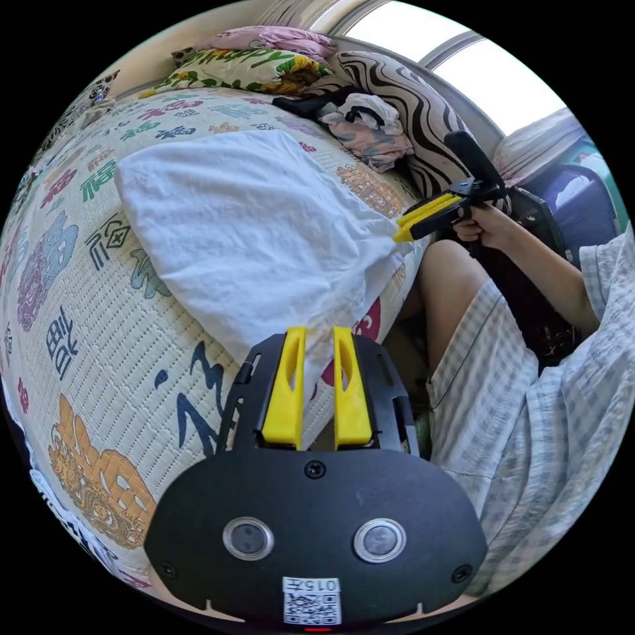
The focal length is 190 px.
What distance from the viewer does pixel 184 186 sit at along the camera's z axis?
15.7 cm

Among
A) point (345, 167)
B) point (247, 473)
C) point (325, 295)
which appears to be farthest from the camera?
point (345, 167)

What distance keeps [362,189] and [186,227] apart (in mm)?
399

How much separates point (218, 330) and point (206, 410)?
3.42 inches

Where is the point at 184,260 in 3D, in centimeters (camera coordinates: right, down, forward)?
(-15.5, -7.2, 17.1)

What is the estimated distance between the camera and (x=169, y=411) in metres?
0.143

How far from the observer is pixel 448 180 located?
1.312 feet

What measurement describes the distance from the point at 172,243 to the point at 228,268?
0.077 metres

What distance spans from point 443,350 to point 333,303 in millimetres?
264

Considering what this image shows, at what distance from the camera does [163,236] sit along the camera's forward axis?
0.504 feet

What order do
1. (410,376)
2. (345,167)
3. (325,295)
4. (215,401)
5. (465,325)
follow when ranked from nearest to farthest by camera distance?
(215,401), (325,295), (465,325), (345,167), (410,376)

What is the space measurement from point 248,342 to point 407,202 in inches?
24.13

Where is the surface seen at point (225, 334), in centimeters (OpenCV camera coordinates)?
(-10.1, 1.1, 18.3)

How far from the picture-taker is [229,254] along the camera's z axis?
0.200m

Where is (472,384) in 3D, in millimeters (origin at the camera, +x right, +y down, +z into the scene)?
(244, 97, 230)

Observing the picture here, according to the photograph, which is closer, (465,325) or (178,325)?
(178,325)

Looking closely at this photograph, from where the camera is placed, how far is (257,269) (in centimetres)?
21.4

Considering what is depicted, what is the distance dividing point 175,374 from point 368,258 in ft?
0.969

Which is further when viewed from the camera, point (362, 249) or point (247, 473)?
point (362, 249)

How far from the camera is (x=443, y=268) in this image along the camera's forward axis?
15.18 inches

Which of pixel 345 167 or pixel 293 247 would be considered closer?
pixel 293 247

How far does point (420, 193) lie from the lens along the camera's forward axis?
576 mm

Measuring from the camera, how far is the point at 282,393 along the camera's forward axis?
77 mm
